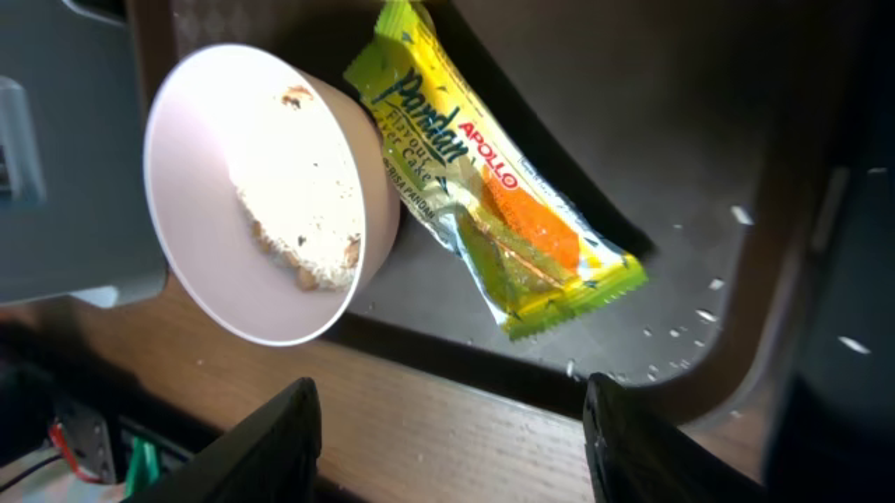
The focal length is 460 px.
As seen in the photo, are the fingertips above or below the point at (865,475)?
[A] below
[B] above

B

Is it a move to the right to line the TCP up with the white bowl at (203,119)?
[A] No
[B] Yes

A

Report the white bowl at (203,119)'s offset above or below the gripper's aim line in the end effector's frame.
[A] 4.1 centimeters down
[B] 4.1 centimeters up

B

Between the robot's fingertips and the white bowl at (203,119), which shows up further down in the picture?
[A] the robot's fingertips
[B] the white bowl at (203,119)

A

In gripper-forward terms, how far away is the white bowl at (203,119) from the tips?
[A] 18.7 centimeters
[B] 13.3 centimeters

B

